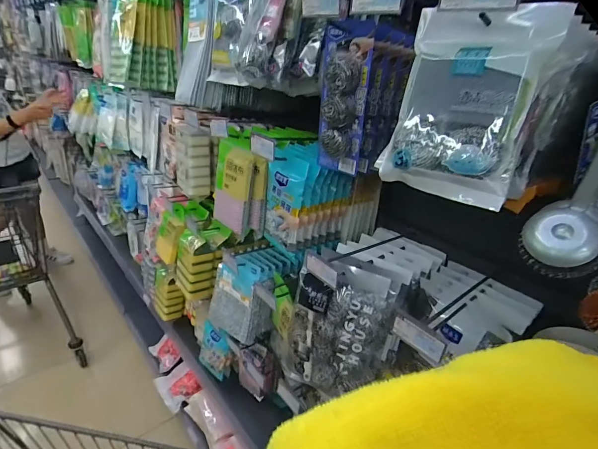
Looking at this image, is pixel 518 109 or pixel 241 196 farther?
pixel 241 196

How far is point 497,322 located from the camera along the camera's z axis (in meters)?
0.600

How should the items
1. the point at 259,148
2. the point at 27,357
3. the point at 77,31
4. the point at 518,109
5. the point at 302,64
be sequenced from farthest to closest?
the point at 27,357 → the point at 77,31 → the point at 259,148 → the point at 302,64 → the point at 518,109

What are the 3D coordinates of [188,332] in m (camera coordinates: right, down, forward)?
(-0.426, 0.417, 1.305)

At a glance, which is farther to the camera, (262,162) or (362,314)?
(262,162)

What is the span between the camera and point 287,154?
0.732 metres

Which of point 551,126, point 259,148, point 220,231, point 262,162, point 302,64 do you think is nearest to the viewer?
point 551,126

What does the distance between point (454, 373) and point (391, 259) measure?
24.85 inches

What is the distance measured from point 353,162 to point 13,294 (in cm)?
240.4

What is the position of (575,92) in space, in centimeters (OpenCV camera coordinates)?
(33.6, -15.9, 41.2)

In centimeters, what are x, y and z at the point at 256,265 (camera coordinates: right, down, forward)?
(-11.2, 11.0, 89.8)

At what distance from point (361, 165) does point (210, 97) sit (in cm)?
44.0

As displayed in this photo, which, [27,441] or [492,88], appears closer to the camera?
[492,88]

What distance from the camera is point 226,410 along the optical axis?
3.703ft

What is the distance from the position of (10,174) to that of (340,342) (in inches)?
88.09

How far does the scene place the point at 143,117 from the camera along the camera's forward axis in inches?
53.63

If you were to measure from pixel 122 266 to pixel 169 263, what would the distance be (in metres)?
0.899

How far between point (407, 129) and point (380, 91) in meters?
0.220

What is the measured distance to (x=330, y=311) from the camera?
0.664 meters

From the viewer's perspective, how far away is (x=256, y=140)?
65.9 centimetres

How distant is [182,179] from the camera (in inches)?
42.59

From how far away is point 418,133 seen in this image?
15.37 inches

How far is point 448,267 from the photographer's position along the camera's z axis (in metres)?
0.715
